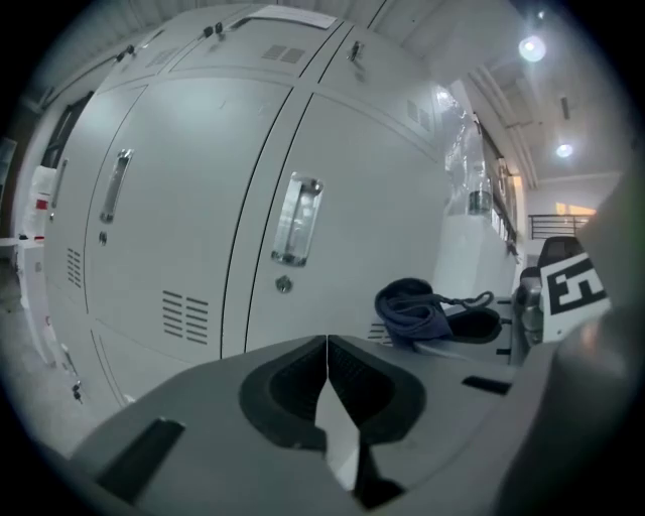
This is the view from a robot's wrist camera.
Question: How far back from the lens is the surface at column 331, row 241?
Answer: 18.8 centimeters

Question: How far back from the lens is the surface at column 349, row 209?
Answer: 19.1 centimeters

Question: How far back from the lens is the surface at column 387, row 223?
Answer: 21.0 centimeters

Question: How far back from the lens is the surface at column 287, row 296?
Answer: 17.9 centimeters

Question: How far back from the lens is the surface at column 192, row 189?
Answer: 13.7 centimeters

